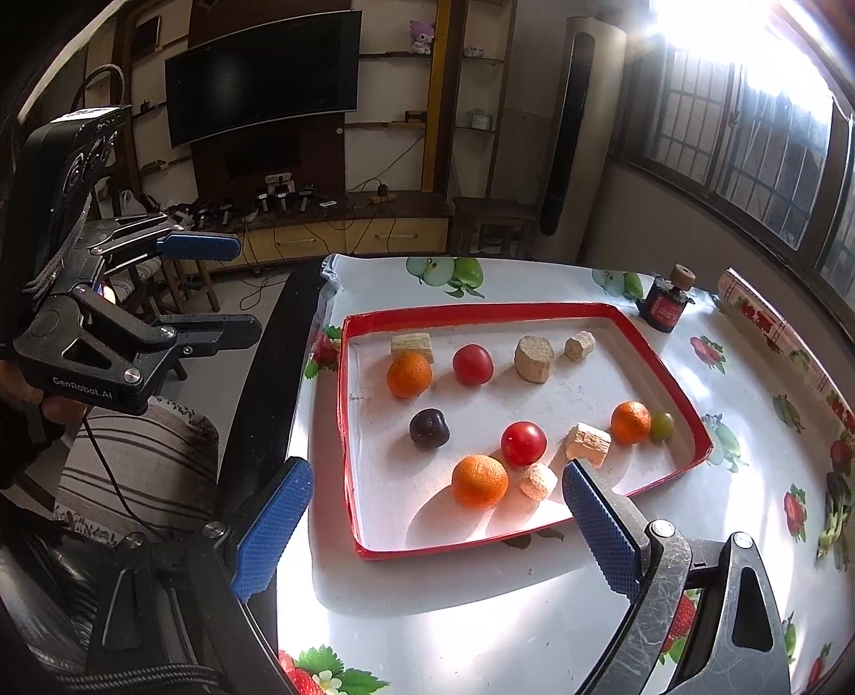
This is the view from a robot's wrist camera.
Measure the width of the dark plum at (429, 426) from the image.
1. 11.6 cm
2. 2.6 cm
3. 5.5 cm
2. 2.6 cm

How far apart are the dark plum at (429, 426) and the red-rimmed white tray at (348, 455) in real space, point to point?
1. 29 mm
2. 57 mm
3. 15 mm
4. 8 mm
2. 57 mm

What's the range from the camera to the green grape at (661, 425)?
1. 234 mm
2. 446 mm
1. 234 mm

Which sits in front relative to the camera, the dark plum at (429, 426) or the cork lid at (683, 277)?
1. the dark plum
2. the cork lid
1. the dark plum

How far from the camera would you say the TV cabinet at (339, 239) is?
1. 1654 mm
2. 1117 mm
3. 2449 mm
1. 1654 mm

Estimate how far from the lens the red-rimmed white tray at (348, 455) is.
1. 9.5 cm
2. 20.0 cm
2. 20.0 cm

